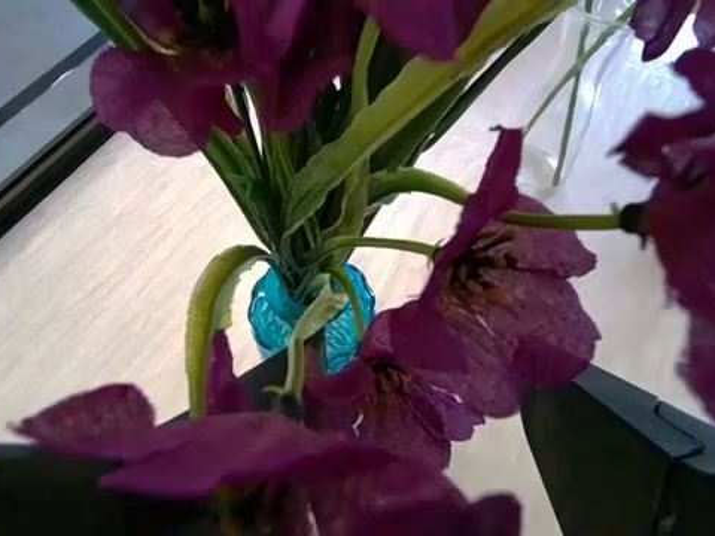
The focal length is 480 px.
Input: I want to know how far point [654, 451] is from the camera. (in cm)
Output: 6.1 centimetres.
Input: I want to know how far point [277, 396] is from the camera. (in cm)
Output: 7.8 centimetres.
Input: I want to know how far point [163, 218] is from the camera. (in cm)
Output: 36.3 centimetres.
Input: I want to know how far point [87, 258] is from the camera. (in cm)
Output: 34.3 centimetres.
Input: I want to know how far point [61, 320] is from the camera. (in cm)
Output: 31.8 centimetres.
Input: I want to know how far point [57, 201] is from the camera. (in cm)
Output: 36.7 centimetres.
